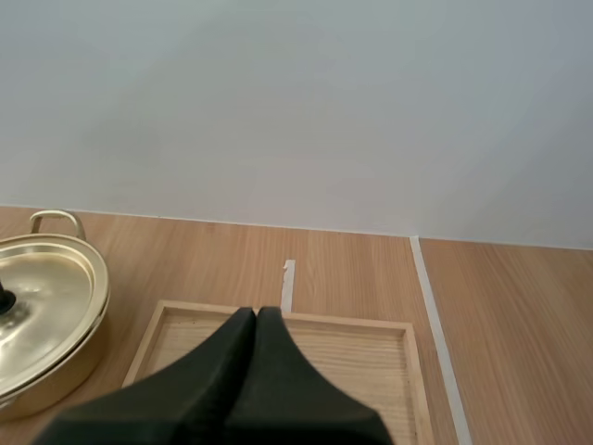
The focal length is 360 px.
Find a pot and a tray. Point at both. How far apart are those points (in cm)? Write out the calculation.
Pot: pixel (46, 307), depth ≈ 30.0 cm
Tray: pixel (389, 326), depth ≈ 35.8 cm
Offset across the image ≈ 30.5 cm
Depth offset = 35.8 - 30.0 = 5.8 cm
Straight-line distance = sqrt(offset across the image^2 + depth offset^2) = sqrt(30.5^2 + 5.8^2) = 31.0 cm
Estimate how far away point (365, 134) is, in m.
0.389
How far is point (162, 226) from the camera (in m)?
0.483
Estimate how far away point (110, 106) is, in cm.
38.5
